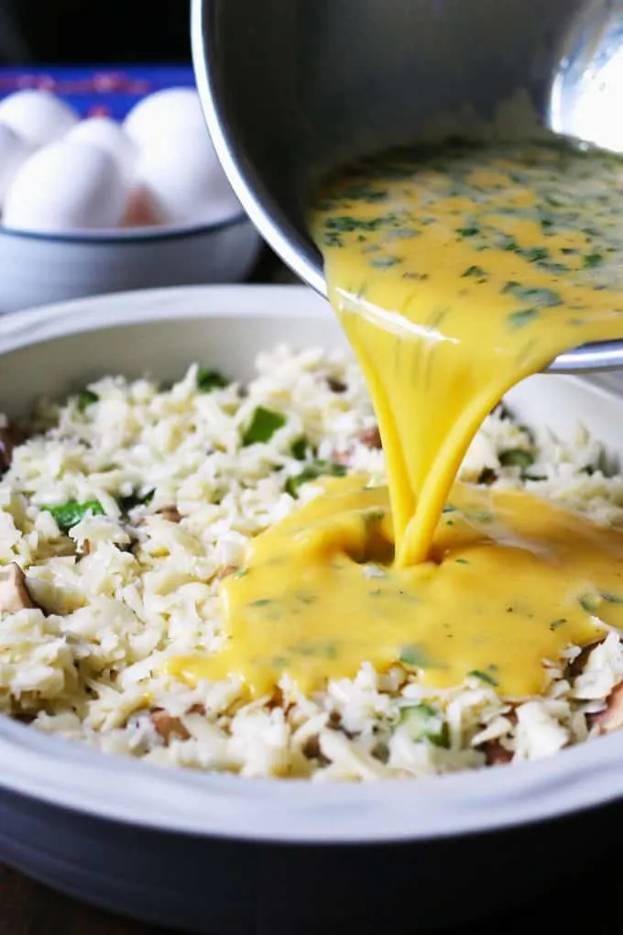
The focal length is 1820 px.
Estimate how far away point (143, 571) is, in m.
0.615
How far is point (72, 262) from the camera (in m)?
0.741
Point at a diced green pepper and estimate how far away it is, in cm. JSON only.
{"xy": [313, 475], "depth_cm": 67.4}
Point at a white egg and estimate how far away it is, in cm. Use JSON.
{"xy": [187, 180], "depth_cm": 78.2}
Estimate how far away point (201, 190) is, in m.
0.785
